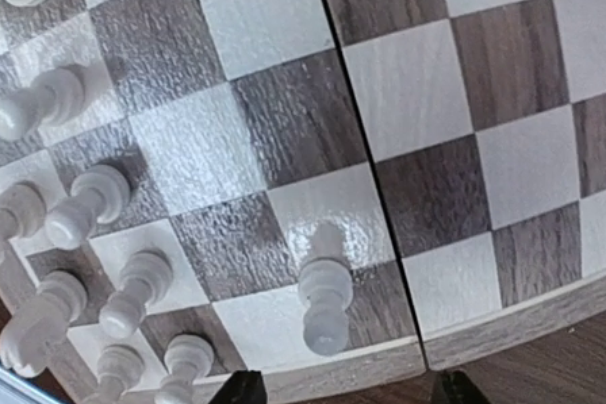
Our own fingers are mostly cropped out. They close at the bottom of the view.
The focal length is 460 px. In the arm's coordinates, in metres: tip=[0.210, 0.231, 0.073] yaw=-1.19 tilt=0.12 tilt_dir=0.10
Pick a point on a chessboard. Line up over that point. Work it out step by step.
Chessboard: at (461, 49)
Spot straight below the gripper: (345, 345)
Gap right in the image ~ 0.031 m
Gap up in the image ~ 0.070 m
Image right, in the arm's axes = (cos(yaw), sin(yaw)) = (cos(-1.19), sin(-1.19)) = (0.372, -0.928)
Image up, in the arm's axes = (-sin(yaw), cos(yaw)) = (0.928, 0.372)
Move = gap right * image right + gap up * image up = 0.031 * (0.372, -0.928) + 0.070 * (0.928, 0.372) = (0.076, -0.003) m
Target = tip + move = (0.210, 0.231) + (0.076, -0.003) = (0.286, 0.228) m
Distance to move = sqrt(0.076**2 + (-0.003)**2) = 0.076 m
Lined up before moving (within 0.02 m)? 0.076 >= 0.02, so no
